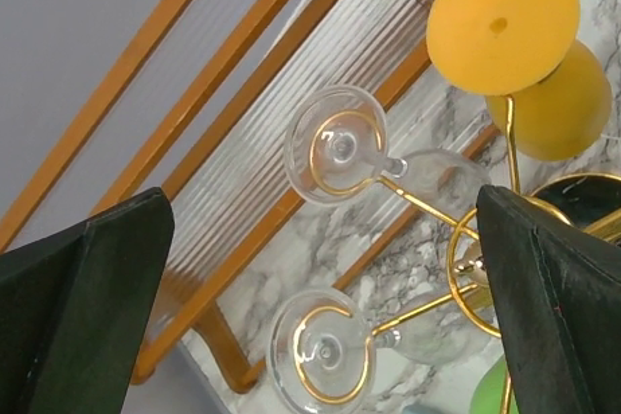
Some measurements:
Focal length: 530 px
Question: How far must the arm move sideways so the gripper is aligned with the green cup at (485, 401)?
[1] right: 9 cm
[2] left: 9 cm
Answer: [1] right: 9 cm

Question: What distance is the green cup at (485, 401) from the camera at?
[1] 15 cm
[2] 7 cm
[3] 3 cm
[4] 31 cm
Answer: [4] 31 cm

